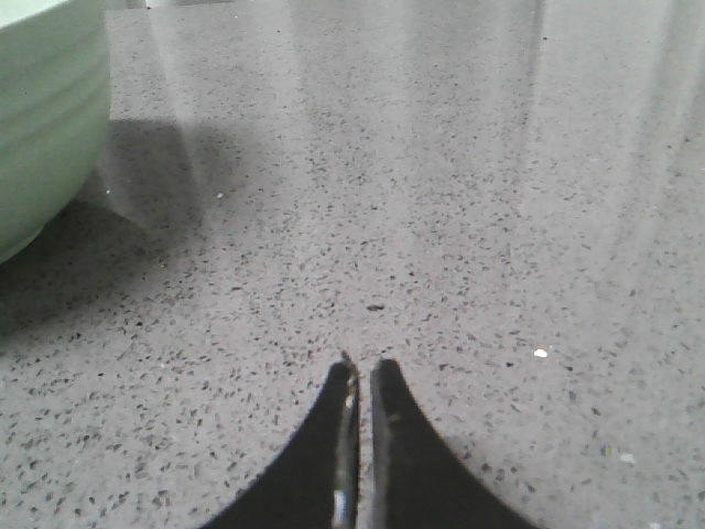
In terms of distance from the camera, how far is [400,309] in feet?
0.622

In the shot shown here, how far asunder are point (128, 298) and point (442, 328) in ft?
0.386

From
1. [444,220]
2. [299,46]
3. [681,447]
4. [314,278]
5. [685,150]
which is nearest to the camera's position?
[681,447]

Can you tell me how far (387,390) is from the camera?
9.7cm

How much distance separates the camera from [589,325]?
0.177 meters

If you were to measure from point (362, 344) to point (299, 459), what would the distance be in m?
0.100

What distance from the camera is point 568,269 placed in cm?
20.1

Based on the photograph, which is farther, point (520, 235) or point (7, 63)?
point (520, 235)

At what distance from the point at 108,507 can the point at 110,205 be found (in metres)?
0.160

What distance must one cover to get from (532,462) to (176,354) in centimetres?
11.4

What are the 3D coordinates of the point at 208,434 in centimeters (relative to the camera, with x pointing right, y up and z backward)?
(-4.2, -5.1, -15.4)

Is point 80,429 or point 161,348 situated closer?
point 80,429

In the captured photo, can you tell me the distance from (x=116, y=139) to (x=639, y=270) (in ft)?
0.935

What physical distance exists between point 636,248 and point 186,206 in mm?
194

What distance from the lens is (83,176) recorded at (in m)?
0.222

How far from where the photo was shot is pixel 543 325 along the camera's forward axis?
0.586ft

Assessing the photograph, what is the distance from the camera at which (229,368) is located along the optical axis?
6.81 inches

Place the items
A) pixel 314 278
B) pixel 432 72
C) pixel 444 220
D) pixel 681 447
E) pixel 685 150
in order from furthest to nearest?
pixel 432 72 > pixel 685 150 > pixel 444 220 > pixel 314 278 > pixel 681 447

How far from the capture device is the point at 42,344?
18.8 cm

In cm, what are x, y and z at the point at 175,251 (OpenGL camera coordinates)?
(-7.6, 0.1, -22.7)

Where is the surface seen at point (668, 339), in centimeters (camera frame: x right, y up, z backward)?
(9.7, -2.7, -17.0)

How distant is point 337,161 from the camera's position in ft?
0.924

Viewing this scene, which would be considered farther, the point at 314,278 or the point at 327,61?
the point at 327,61
